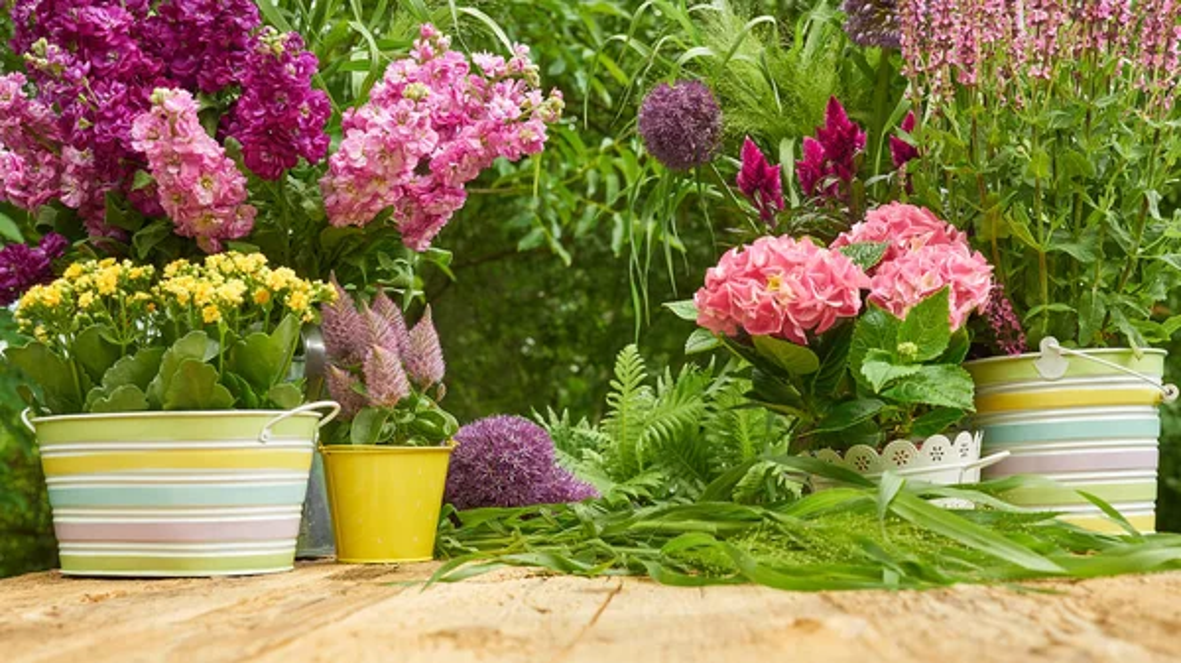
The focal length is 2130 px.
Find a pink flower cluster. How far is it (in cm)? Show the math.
Position in the image: (434, 136)
Edge pixels: (329, 213), (532, 63)
Span in pixels = sqrt((532 - 329)**2 + (213 - 63)**2) = 252 px
Physical span ~ 23.4 cm
Depth = focal length * physical span / span in pixels = 2130 * 23.4 / 252 = 197.8 cm
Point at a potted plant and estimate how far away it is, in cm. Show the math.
Position in the image: (857, 339)
Edge pixels: (727, 252), (979, 441)
Span in pixels = sqrt((979 - 727)**2 + (441 - 252)**2) = 315 px
Physical span ~ 28.1 cm
Depth = focal length * physical span / span in pixels = 2130 * 28.1 / 315 = 190.0 cm
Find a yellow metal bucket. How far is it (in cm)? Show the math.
Position in the image: (384, 500)
Edge pixels: (371, 563), (398, 447)
Span in pixels = sqrt((398 - 371)**2 + (563 - 447)**2) = 119 px
Physical span ~ 10.8 cm
Depth = focal length * physical span / span in pixels = 2130 * 10.8 / 119 = 193.3 cm
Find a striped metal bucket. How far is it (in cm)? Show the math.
Position in the image: (180, 488)
Edge pixels: (50, 496), (306, 484)
Span in pixels = sqrt((306 - 50)**2 + (496 - 484)**2) = 256 px
Physical span ~ 22.0 cm
Depth = focal length * physical span / span in pixels = 2130 * 22.0 / 256 = 183.0 cm
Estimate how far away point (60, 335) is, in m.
1.870
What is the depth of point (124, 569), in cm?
183.2
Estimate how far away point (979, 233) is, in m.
1.976
